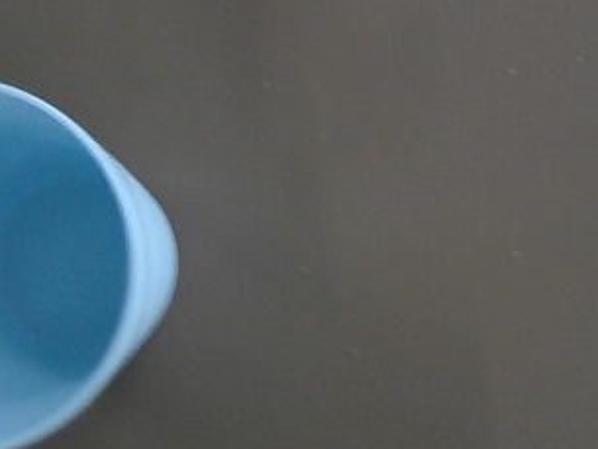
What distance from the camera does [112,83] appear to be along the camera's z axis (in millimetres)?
297

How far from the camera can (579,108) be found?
27.2cm

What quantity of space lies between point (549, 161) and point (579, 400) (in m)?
0.07

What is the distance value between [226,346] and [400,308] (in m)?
0.06

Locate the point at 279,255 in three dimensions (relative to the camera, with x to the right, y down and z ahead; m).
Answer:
(-0.006, 0.010, 0.287)

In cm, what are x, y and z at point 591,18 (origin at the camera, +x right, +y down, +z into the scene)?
(9.1, -6.4, 27.2)

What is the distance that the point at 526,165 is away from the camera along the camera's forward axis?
0.27 metres

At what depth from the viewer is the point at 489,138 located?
0.28 meters

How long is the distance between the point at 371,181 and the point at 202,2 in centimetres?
7.9

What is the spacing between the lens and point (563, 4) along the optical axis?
0.27m

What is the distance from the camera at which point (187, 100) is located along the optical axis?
0.29 metres

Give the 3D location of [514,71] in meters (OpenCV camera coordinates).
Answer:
(0.067, -0.047, 0.276)

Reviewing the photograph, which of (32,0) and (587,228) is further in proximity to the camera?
(32,0)

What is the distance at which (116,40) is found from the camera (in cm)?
29.7

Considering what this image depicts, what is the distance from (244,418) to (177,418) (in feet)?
0.07

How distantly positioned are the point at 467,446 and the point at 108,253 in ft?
0.41

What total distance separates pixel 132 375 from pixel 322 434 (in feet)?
0.20

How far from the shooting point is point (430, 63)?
28.0 cm

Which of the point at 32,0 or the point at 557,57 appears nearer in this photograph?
the point at 557,57

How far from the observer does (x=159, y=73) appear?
0.29m
